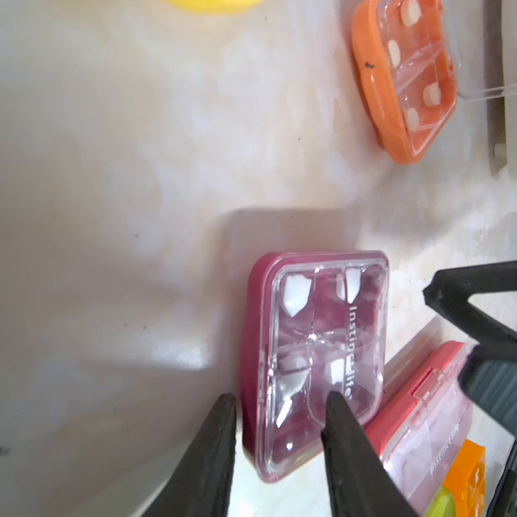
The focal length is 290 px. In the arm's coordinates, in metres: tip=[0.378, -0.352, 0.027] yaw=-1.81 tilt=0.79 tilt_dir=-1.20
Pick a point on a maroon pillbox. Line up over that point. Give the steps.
Maroon pillbox: at (310, 349)
Where the gripper would land: (272, 414)
Gap right in the picture ≈ 0.019 m
Gap up in the picture ≈ 0.016 m
Picture right, in the arm's axes = (cos(yaw), sin(yaw)) = (cos(-1.81), sin(-1.81)) = (-0.237, -0.972)
Picture up, in the arm's axes = (-sin(yaw), cos(yaw)) = (0.972, -0.237)
Move = gap right × picture right + gap up × picture up = 0.019 × (-0.237, -0.972) + 0.016 × (0.972, -0.237) = (0.011, -0.022) m
Goal = tip + move = (0.378, -0.352) + (0.011, -0.022) = (0.389, -0.374) m
Length of the move = √(0.011² + (-0.022)²) = 0.025 m
Already lined up (within 0.02 m)? 0.025 ≥ 0.02, so no
